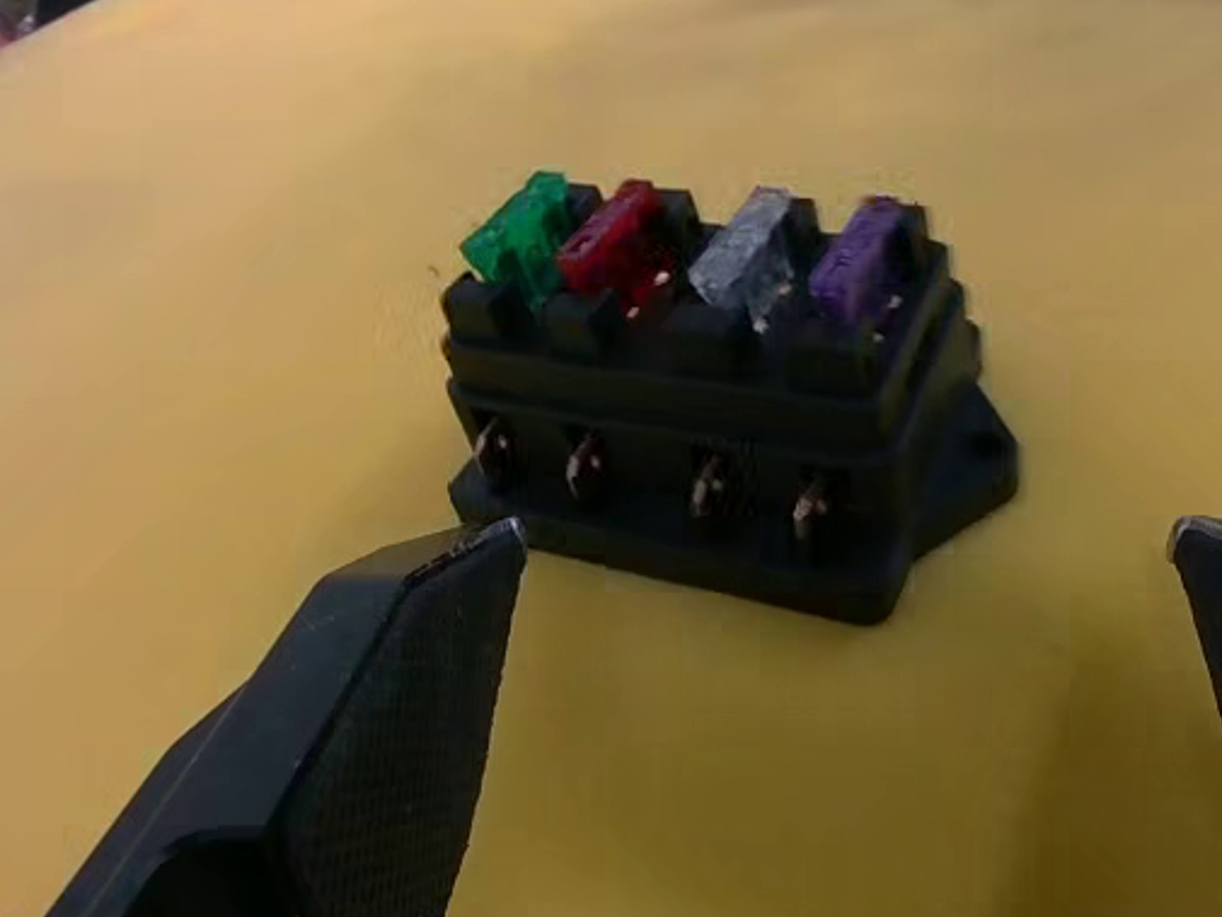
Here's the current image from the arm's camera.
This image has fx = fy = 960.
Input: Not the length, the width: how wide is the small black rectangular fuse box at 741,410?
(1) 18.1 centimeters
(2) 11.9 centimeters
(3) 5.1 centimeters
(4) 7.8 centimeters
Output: (3) 5.1 centimeters
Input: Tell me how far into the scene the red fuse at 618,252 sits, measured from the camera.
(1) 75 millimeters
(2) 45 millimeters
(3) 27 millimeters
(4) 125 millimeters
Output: (4) 125 millimeters
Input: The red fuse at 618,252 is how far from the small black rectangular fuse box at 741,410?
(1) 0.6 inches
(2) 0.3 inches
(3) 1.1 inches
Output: (3) 1.1 inches
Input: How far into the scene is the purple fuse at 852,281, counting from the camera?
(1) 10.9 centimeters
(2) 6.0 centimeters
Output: (1) 10.9 centimeters
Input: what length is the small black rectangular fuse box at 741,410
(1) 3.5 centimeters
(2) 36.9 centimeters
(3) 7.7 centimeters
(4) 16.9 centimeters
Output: (3) 7.7 centimeters
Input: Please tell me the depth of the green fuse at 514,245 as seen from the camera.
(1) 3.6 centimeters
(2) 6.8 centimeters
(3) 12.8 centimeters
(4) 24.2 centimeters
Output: (3) 12.8 centimeters
